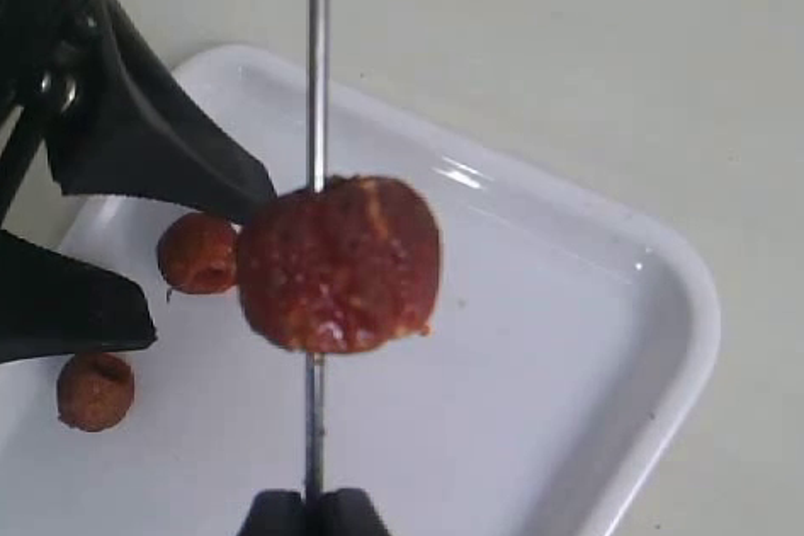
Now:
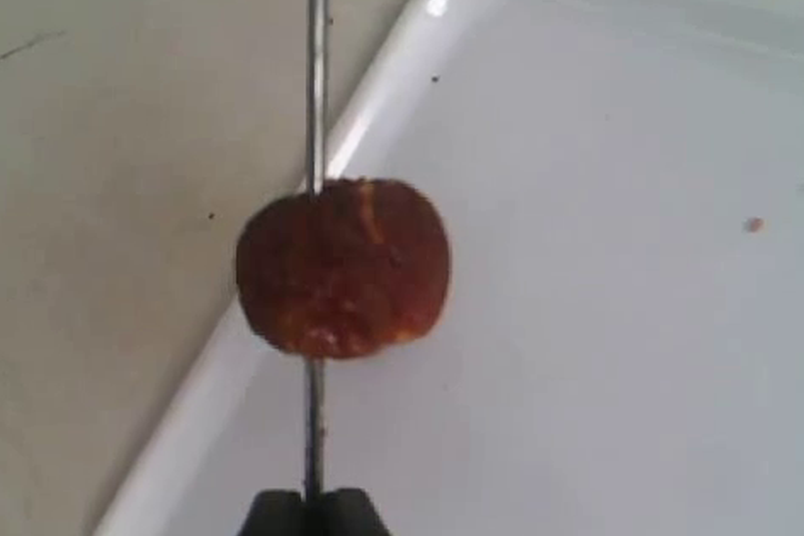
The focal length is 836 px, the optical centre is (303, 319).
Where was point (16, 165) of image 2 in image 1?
out of view
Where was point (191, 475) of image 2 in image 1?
out of view
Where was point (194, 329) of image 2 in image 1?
out of view
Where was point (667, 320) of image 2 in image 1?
[364, 407]
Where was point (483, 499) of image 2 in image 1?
out of view
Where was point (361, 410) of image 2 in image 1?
[109, 481]
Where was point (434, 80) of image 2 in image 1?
hidden
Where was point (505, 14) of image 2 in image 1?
[242, 115]
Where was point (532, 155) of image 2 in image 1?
hidden
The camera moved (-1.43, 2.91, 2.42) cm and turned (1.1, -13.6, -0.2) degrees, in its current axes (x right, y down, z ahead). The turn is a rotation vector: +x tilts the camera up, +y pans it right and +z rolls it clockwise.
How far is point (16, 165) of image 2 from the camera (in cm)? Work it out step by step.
In image 1: out of view, so can't triangulate
Depth by eye ~ 41.2 cm
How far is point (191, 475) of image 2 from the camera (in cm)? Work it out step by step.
In image 1: out of view, so can't triangulate
Depth by eye ~ 27.9 cm
